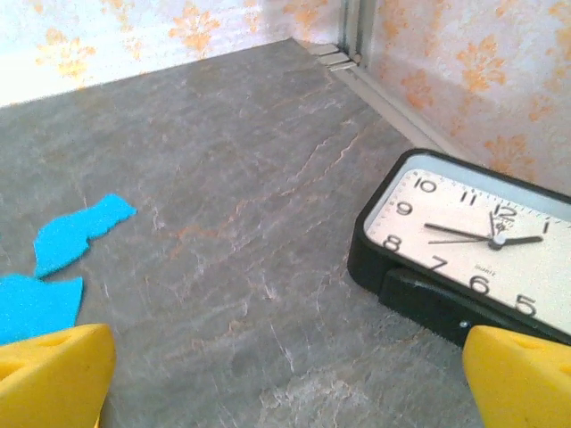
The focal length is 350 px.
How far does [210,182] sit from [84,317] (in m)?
0.13

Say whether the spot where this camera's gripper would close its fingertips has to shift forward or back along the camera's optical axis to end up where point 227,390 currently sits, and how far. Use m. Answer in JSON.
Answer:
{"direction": "forward", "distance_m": 0.087}

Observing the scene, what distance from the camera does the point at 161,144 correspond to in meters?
0.32

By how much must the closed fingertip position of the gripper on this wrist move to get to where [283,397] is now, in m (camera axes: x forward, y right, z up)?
(0.084, -0.003, -0.060)

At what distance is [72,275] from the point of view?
23.1 centimetres

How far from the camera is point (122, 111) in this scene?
0.36 metres

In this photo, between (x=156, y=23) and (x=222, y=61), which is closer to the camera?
(x=156, y=23)

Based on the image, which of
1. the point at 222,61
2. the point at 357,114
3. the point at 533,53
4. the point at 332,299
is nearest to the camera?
the point at 332,299

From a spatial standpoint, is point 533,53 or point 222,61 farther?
point 222,61

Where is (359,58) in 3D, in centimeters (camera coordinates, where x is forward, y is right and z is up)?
(47.3, 9.7, 20.8)

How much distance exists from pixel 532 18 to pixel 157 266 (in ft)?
1.07

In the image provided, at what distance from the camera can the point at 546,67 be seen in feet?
0.86

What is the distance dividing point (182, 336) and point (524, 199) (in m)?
0.22

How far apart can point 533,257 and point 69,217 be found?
313 mm

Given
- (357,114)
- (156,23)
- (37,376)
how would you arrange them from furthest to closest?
(156,23) > (357,114) > (37,376)

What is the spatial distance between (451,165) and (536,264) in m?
0.08

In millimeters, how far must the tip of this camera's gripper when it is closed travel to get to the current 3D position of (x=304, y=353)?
108

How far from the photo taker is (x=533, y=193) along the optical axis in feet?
0.68

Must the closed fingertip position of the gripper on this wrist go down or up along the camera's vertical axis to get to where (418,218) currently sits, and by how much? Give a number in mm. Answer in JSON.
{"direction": "up", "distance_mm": 30}

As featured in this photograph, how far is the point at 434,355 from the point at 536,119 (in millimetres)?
218

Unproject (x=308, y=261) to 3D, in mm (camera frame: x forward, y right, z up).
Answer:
(230, 13, -33)

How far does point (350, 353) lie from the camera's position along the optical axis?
190 millimetres

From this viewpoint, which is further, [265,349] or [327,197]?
[327,197]

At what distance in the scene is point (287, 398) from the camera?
0.18m

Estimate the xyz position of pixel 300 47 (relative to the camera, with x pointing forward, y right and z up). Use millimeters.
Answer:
(440, 14, 207)

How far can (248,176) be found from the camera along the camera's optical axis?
0.29 metres

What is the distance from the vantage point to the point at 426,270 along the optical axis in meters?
0.17
